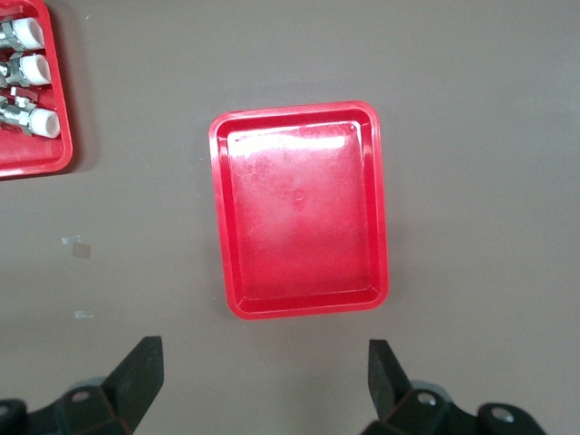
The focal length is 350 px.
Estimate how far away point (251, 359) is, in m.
0.611
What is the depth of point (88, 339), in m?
0.607
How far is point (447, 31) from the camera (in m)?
0.546
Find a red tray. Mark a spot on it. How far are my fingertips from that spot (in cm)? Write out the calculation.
Where the fingertips would meet: pixel (269, 346), depth ≈ 16.4 cm
Red tray: pixel (296, 169), depth ≈ 57.1 cm
Ahead = object depth - fingertip depth = 57.1 - 16.4 = 40.7 cm
Right of the fingertips ≈ 1.8 cm
Down from the fingertips ≈ -13.9 cm
Total distance = √(ahead² + right² + down²) = √(40.7² + 1.8² + (-13.9)²) = 43.0 cm
